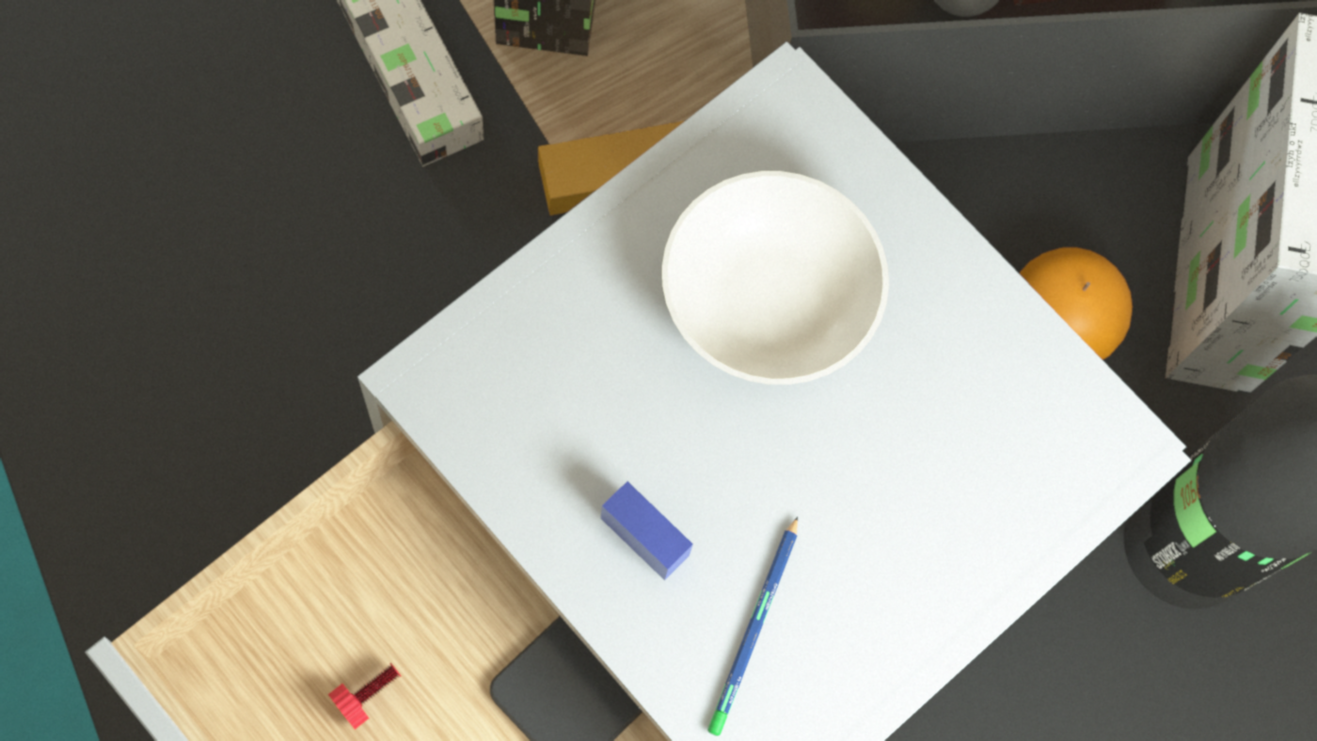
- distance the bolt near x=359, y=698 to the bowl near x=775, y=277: 12.5 inches
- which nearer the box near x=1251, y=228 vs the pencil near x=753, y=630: the pencil
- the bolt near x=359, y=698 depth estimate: 41.0 inches
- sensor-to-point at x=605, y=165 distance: 51.9 inches
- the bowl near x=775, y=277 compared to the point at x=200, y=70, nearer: the bowl near x=775, y=277
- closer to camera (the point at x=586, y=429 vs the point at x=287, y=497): the point at x=586, y=429
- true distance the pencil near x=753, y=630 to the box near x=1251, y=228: 17.0 inches
